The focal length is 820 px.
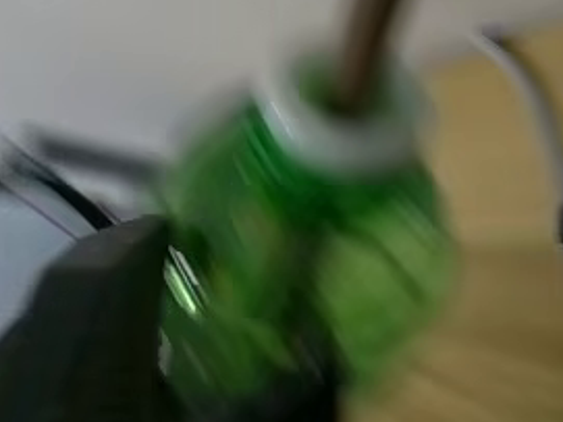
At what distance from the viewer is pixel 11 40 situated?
634mm

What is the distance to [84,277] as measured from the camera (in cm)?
8.4

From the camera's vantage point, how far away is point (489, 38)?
1.407 feet

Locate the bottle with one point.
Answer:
[312, 225]

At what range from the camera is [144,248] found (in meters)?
0.096

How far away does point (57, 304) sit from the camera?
3.15 inches
